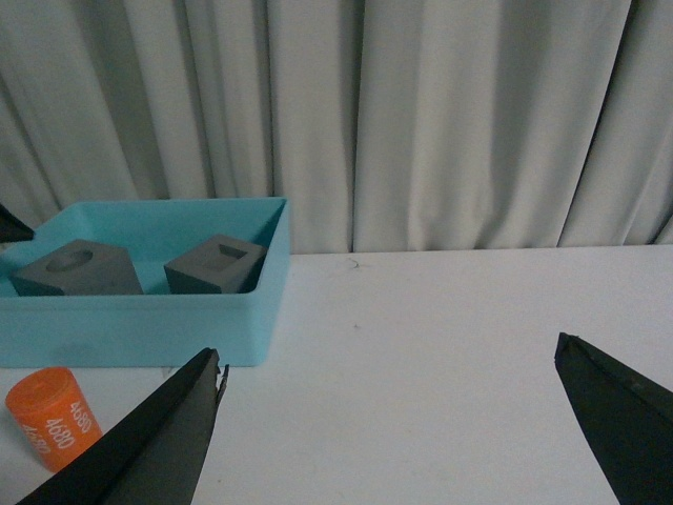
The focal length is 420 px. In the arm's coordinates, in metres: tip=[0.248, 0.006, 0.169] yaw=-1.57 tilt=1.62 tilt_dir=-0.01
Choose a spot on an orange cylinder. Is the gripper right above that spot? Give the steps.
Orange cylinder: pixel (49, 409)
Spot straight below the gripper: below the image
Offset right in the image ≈ -0.231 m
Offset up in the image ≈ 0.147 m
Image right, in the arm's axes = (cos(yaw), sin(yaw)) = (cos(-1.57), sin(-1.57)) = (0.001, -1.000)
Image up, in the arm's axes = (-sin(yaw), cos(yaw)) = (1.000, 0.001)
Move = offset right × image right + offset up × image up = -0.231 × (0.001, -1.000) + 0.147 × (1.000, 0.001) = (0.147, 0.231) m
New position = tip + move = (0.248, 0.006) + (0.147, 0.231) = (0.395, 0.237) m
Distance to move = √(0.147² + 0.231²) = 0.274 m
Lined up (within 0.02 m)? 0.274 ≥ 0.02, so no
